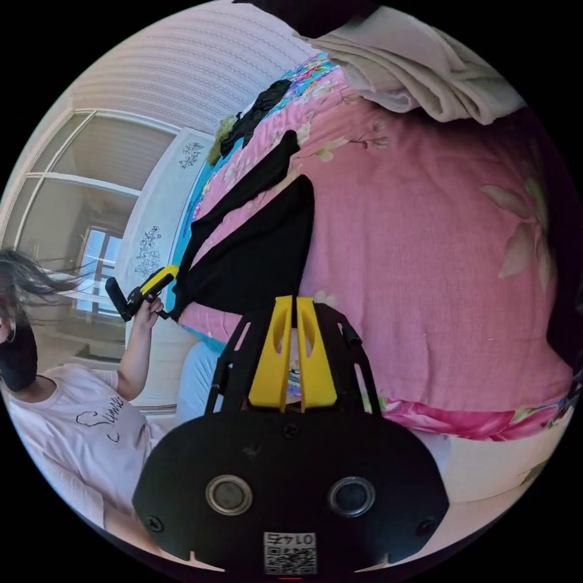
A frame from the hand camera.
Input: Tell me how far into the scene pixel <335, 390> sits, measured from the camera.
Output: 6.3 cm
Input: Less than 29 cm between the lens and pixel <235, 173>?
Output: No
Input: What's the camera's distance to pixel <381, 164>?
Output: 16.4 cm
Input: I'd like to know the distance between pixel <325, 396> and pixel <335, 390>.
Output: 0.5 cm
Input: Where along the depth axis is pixel <325, 396>, counting from the camera?
Output: 6.1 cm
Input: camera to pixel <192, 237> distance pls
Output: 67.1 cm
